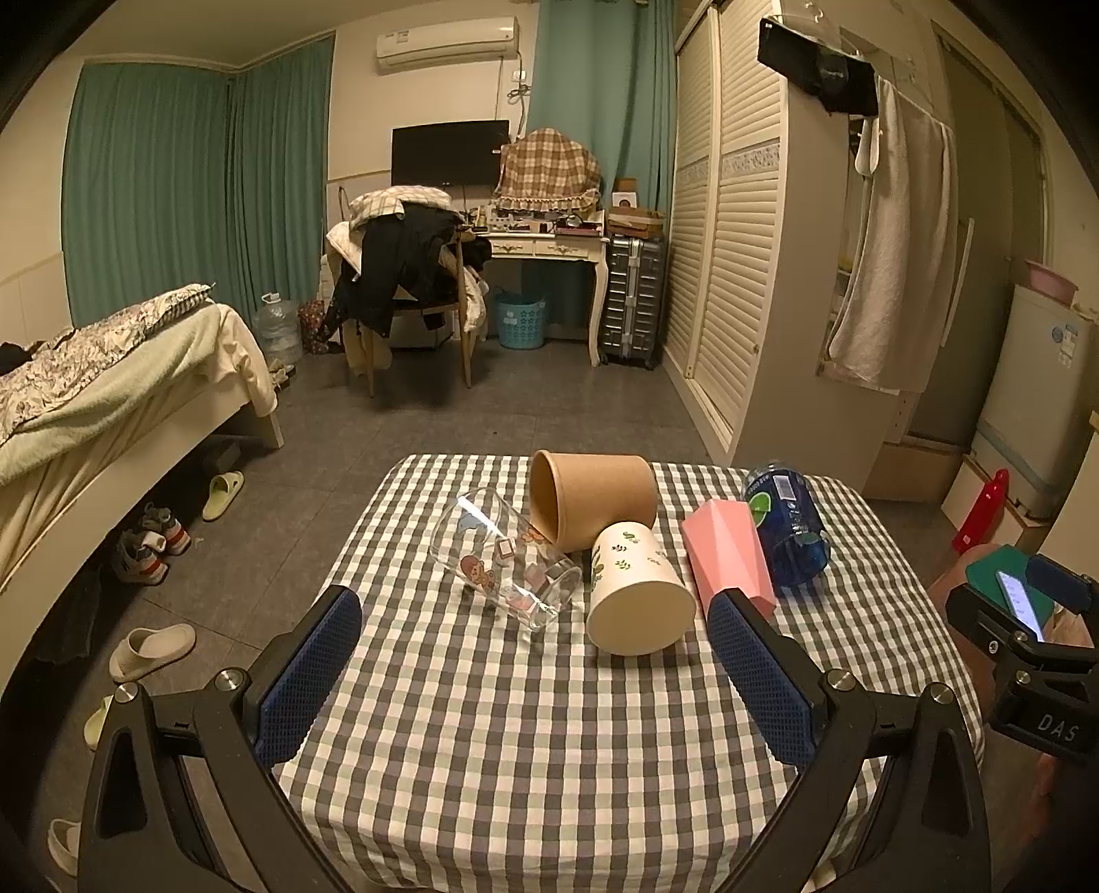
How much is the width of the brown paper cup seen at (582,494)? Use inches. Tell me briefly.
2.9 inches or so.
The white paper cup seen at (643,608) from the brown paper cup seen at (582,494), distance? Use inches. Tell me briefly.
Roughly 4.0 inches.
